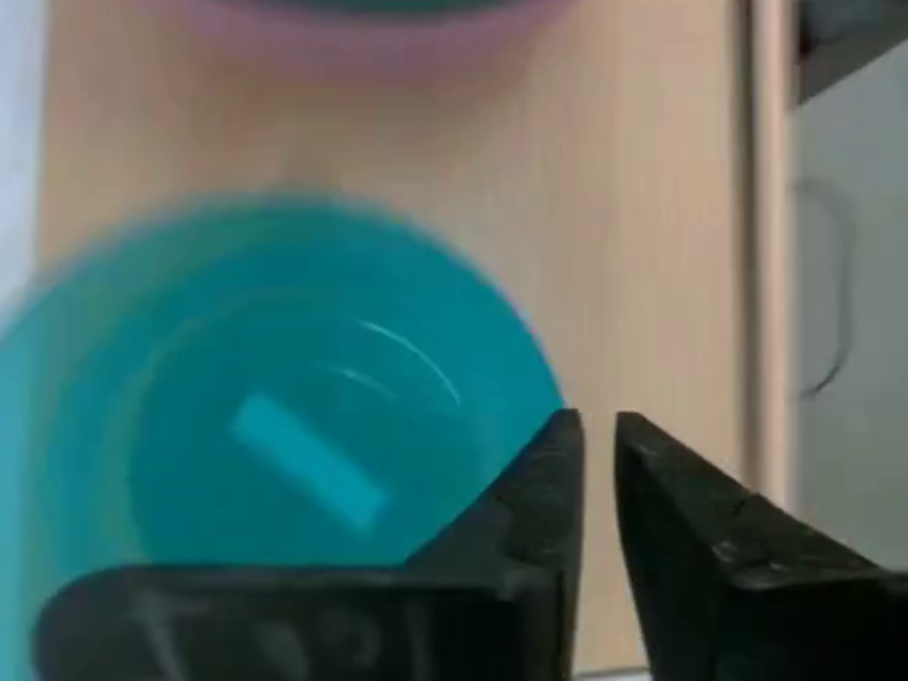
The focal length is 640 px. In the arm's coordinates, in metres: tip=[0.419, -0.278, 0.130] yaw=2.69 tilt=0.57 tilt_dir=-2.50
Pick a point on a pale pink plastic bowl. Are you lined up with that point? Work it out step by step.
Pale pink plastic bowl: pixel (330, 42)
Where the gripper would land: (501, 429)
Offset right in the image ≈ -0.051 m
Offset up in the image ≈ 0.111 m
Image right, in the arm's axes = (cos(yaw), sin(yaw)) = (cos(2.69), sin(2.69)) = (-0.900, 0.436)
Image up, in the arm's axes = (-sin(yaw), cos(yaw)) = (-0.436, -0.900)
Move = offset right × image right + offset up × image up = -0.051 × (-0.900, 0.436) + 0.111 × (-0.436, -0.900) = (-0.002, -0.122) m
New position = tip + move = (0.419, -0.278) + (-0.002, -0.122) = (0.417, -0.400) m
Length of the move = √((-0.002)² + (-0.122)²) = 0.122 m
Lined up (within 0.02 m)? 0.122 ≥ 0.02, so no
